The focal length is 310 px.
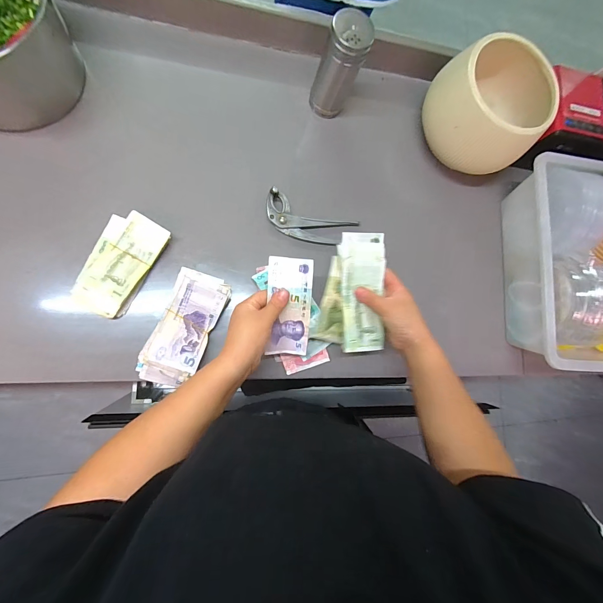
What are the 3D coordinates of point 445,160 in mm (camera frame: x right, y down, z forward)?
(247, -243, 525)

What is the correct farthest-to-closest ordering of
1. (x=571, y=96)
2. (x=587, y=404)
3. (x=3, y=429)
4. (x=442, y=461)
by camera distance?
(x=587, y=404) > (x=3, y=429) > (x=571, y=96) > (x=442, y=461)

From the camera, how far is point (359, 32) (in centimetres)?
40.3

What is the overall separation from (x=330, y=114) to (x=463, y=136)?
0.714 feet

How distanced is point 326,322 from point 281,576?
29.1cm

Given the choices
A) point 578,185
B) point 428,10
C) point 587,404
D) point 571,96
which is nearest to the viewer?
point 578,185

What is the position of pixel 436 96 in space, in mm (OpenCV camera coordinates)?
(214, -325, 485)

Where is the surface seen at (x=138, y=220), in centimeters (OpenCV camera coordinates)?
(-23.1, -11.4, 43.4)

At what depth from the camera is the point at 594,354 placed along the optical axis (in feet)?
1.83

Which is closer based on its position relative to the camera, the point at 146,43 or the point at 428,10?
the point at 146,43

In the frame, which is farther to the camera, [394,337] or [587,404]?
[587,404]

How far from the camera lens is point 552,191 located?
0.47 metres

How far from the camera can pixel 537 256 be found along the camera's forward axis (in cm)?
47.8

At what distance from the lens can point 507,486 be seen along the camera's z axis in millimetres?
285

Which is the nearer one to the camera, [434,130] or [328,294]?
[328,294]

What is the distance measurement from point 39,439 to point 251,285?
106.9 cm

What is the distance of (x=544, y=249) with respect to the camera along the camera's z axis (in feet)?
1.54

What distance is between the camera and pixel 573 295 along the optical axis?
433 millimetres

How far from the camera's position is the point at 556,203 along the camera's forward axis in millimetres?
466

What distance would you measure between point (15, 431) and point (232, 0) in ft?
4.45

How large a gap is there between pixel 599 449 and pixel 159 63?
2.09 metres

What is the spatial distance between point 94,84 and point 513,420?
1.77 meters

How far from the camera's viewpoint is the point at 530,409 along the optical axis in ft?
4.45
